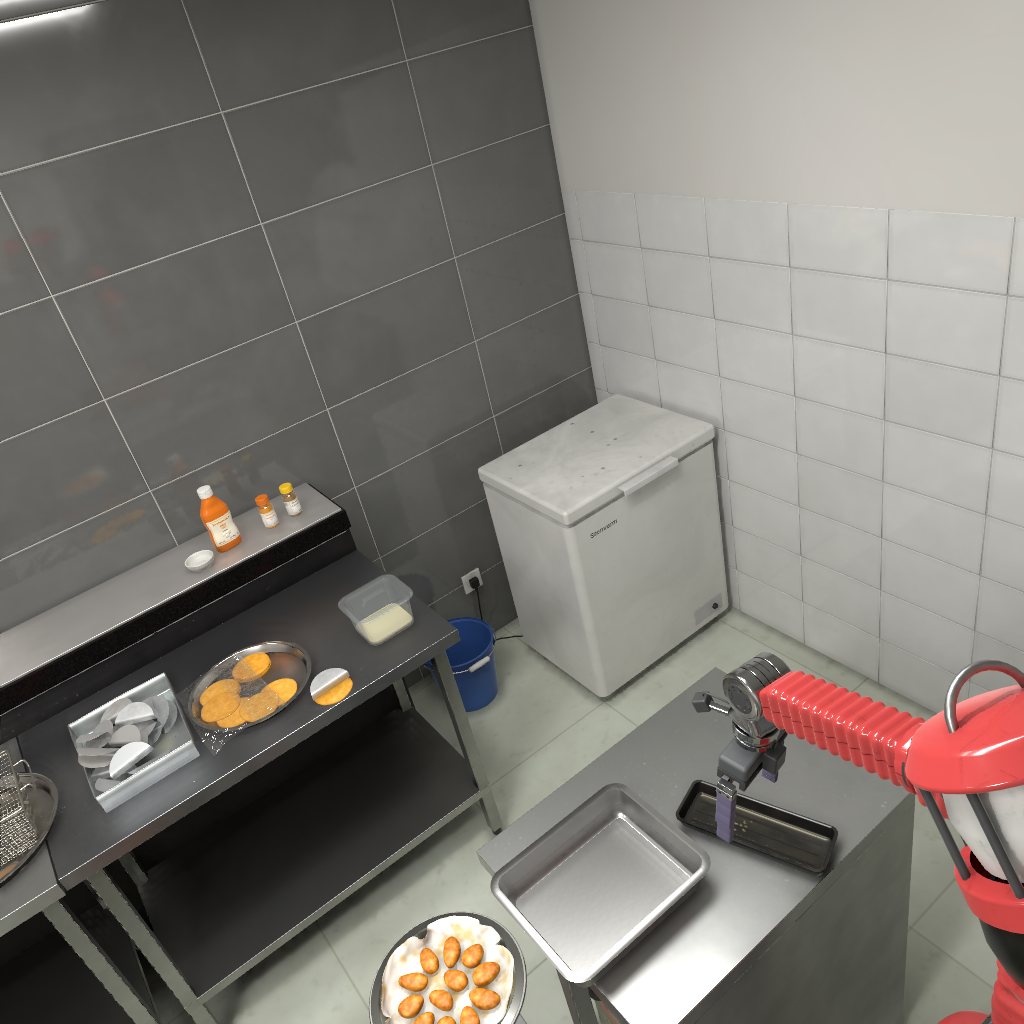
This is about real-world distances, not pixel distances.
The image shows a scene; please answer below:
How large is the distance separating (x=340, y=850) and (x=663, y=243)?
7.002 feet

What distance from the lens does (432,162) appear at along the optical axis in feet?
8.982

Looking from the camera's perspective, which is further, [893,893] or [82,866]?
[82,866]

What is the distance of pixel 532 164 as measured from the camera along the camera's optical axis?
9.697 feet

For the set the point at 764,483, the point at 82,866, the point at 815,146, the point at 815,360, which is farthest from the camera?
the point at 764,483

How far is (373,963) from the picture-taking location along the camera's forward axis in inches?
96.29

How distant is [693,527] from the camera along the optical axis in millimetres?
3051

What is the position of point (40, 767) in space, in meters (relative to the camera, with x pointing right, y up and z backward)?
(-1.183, -0.641, -2.144)

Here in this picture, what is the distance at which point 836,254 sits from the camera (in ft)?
7.455

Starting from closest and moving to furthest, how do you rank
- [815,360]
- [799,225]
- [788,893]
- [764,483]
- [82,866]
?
[788,893] → [82,866] → [799,225] → [815,360] → [764,483]

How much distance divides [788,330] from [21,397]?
7.050 ft

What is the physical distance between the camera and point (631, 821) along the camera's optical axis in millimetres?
1644

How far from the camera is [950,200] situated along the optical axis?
196.4 centimetres

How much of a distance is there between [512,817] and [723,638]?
1.074 m

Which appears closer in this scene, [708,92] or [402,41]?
[708,92]

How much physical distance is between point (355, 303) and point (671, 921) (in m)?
2.027

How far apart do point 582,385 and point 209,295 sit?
1501 mm

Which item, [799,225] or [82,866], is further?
[799,225]

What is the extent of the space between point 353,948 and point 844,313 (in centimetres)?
228.6

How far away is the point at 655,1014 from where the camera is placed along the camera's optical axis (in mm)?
1343

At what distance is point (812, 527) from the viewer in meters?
2.828

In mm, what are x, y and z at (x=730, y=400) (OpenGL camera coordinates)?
(732, 374, -2861)

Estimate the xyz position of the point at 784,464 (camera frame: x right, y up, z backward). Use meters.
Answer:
(0.892, 0.156, -2.797)
